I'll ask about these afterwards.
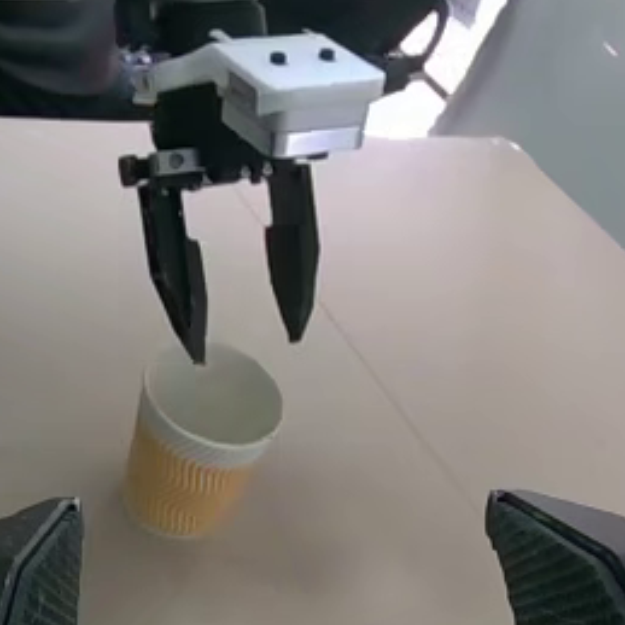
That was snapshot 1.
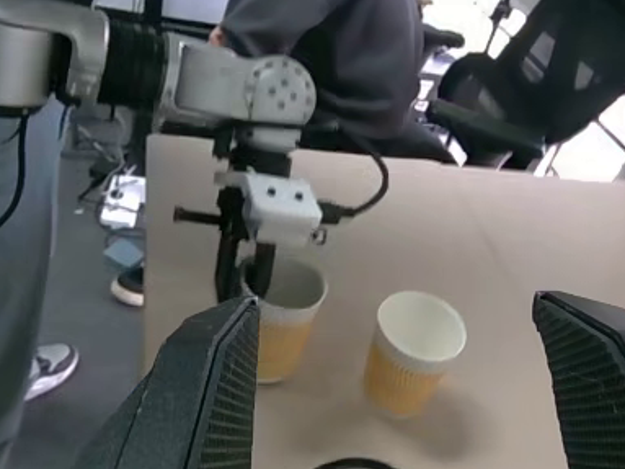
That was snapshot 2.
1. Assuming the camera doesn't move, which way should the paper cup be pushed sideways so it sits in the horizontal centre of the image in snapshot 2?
Left
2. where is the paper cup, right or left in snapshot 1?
Left
